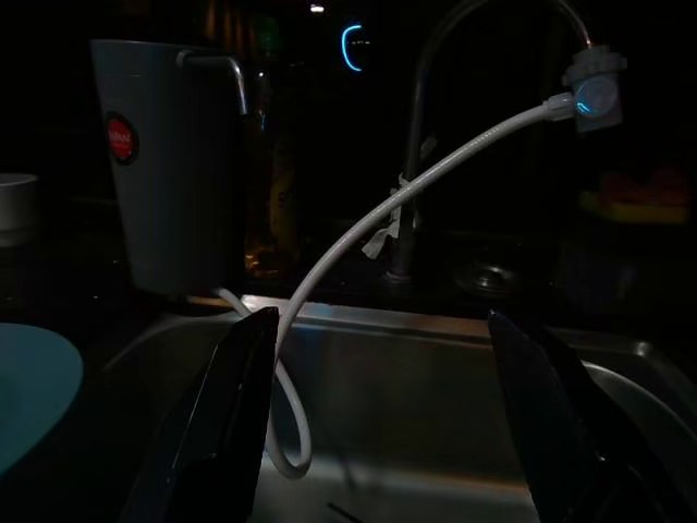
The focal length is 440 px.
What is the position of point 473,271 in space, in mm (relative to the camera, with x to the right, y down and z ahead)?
(142, 20, 501)

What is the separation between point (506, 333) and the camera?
3.90 inches

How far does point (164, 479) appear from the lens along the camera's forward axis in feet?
0.200

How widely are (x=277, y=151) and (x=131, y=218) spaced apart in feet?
0.510

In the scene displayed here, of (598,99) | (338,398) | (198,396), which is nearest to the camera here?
(198,396)

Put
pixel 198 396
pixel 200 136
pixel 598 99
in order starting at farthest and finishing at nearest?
pixel 200 136 → pixel 598 99 → pixel 198 396

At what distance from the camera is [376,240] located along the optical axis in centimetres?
47.5

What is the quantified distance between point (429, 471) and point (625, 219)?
322 millimetres

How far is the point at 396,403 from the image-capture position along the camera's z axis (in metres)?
0.460

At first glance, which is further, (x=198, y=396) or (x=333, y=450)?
(x=333, y=450)

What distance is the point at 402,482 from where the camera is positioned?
46.9 cm

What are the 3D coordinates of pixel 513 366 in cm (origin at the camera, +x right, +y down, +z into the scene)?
(3.6, 2.4, 9.5)

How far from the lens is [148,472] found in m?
0.063

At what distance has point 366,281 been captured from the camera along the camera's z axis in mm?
498

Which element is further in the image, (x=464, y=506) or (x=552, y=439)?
(x=464, y=506)

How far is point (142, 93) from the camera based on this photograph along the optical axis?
1.218 feet

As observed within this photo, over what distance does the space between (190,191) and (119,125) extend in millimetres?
80

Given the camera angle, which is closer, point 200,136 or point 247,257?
point 200,136

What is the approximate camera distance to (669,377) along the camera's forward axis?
0.397 m

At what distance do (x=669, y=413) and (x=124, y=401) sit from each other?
1.552 ft

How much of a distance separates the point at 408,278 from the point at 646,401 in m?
0.246

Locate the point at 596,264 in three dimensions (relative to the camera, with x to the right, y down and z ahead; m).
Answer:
(0.252, 0.011, 0.446)

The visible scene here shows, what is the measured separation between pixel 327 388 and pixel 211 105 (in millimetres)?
301
